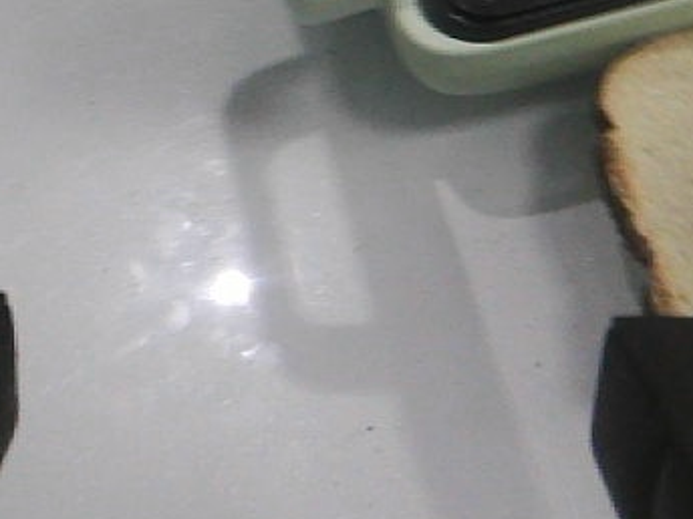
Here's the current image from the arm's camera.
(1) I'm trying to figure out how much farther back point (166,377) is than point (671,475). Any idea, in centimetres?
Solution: 27.9
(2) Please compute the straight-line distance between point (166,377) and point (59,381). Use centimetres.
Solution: 4.1
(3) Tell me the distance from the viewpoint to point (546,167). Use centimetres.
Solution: 40.1
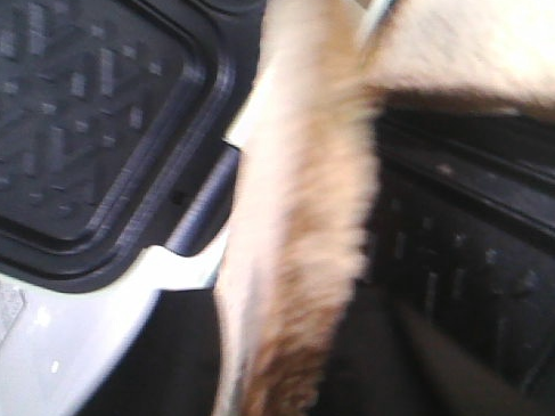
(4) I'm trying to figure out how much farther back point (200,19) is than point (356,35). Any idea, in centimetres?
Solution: 8.2
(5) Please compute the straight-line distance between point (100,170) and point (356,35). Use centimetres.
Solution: 12.3
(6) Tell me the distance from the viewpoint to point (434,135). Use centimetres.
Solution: 18.3
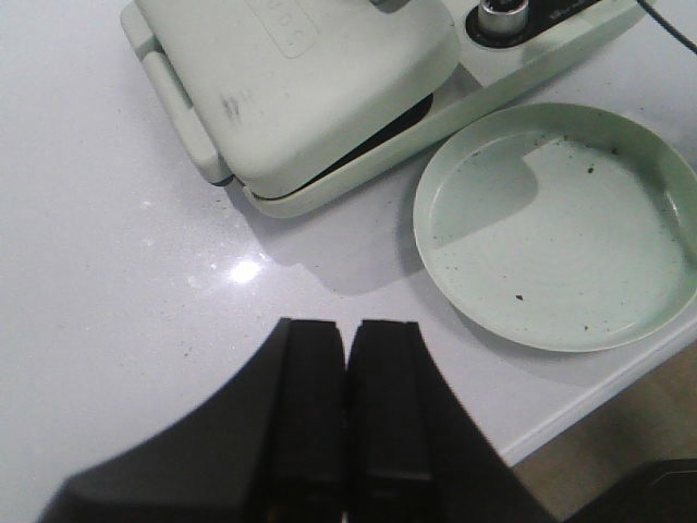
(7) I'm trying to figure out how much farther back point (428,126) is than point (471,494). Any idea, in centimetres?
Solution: 29.5
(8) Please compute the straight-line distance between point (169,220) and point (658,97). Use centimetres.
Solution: 38.5
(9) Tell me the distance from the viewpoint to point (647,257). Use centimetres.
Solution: 34.3
